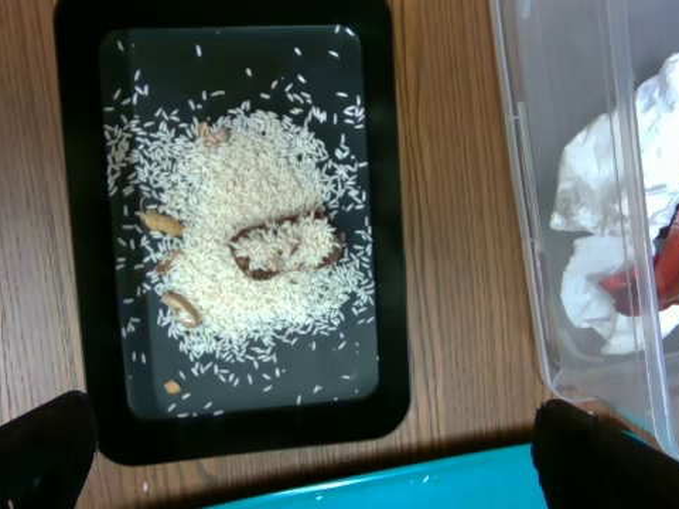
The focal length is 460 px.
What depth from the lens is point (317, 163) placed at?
0.301 metres

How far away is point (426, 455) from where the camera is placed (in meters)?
0.325

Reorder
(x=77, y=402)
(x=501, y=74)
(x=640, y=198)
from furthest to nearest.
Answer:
(x=501, y=74) → (x=640, y=198) → (x=77, y=402)

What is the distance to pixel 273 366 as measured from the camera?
0.303m

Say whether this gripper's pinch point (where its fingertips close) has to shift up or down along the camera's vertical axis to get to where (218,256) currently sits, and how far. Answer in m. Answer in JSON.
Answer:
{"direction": "up", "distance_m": 0.033}

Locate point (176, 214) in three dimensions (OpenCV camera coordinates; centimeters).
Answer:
(-10.4, -2.6, 28.7)

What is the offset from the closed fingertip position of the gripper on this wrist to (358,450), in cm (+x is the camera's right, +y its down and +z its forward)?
(1.8, 10.1, 22.1)

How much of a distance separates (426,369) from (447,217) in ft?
0.351

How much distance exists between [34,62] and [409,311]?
28.6 cm

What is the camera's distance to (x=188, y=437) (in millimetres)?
292

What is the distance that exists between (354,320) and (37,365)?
204mm

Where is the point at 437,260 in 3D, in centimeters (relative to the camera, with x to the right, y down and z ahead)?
(6.7, 0.4, 32.1)

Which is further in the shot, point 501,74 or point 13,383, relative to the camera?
point 501,74

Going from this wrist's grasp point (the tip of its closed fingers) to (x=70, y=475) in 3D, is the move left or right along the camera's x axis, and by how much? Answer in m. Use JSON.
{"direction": "left", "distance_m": 0.045}

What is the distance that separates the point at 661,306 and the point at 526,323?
82mm

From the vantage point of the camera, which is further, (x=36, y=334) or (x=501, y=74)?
(x=501, y=74)

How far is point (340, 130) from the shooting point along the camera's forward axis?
11.94 inches

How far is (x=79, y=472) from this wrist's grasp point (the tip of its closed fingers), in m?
0.047

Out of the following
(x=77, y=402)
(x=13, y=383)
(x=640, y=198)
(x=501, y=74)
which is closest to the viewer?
(x=77, y=402)

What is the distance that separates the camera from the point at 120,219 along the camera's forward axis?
28.2 centimetres

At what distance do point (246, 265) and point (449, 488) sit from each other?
0.213 meters

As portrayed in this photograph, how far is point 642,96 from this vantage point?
12.50 inches

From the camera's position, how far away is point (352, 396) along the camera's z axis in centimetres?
31.4

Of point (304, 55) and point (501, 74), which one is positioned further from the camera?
point (501, 74)

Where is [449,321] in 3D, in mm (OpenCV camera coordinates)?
(76, 47, 324)

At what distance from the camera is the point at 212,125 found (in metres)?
0.288

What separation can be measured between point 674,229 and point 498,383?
6.11 inches
